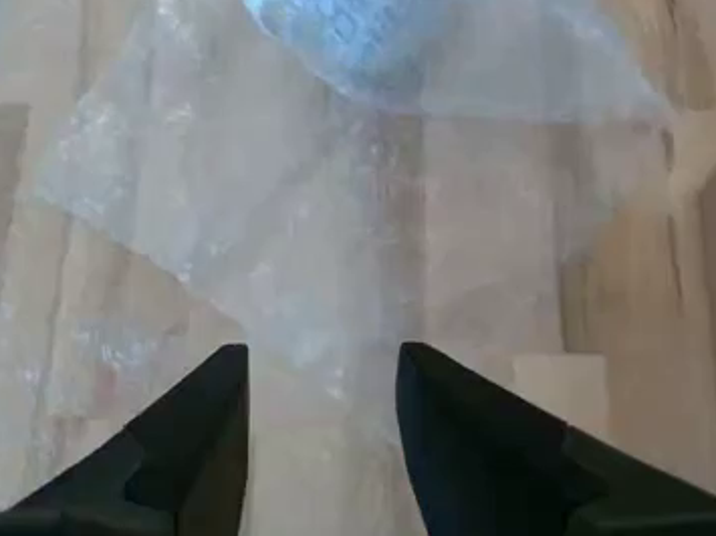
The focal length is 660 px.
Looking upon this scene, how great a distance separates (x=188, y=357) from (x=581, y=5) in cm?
31.0

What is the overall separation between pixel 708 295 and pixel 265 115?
0.858 ft

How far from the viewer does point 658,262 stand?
360 millimetres

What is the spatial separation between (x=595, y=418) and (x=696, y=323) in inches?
2.73

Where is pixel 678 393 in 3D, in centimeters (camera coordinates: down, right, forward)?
(6.1, 15.4, 34.2)

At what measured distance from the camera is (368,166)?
39.0cm

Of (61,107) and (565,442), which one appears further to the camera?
(61,107)

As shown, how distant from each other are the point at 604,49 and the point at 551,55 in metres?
0.03

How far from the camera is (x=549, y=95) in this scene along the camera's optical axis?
391mm

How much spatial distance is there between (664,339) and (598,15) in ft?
0.63

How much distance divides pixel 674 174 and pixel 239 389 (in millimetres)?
346

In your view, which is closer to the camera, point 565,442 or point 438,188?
point 565,442

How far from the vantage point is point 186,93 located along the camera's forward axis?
0.42m

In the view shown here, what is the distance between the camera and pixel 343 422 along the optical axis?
35.0cm

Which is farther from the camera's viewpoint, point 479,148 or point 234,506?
point 479,148

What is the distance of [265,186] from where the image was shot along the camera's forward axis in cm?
39.3

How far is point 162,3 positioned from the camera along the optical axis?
0.44 m

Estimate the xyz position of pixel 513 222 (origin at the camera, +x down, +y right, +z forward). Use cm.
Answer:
(-2.5, 8.3, 37.3)

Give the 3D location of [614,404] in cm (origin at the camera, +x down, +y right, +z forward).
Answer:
(6.7, 12.4, 34.3)

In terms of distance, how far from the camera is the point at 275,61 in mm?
416

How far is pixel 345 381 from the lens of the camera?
14.03 inches
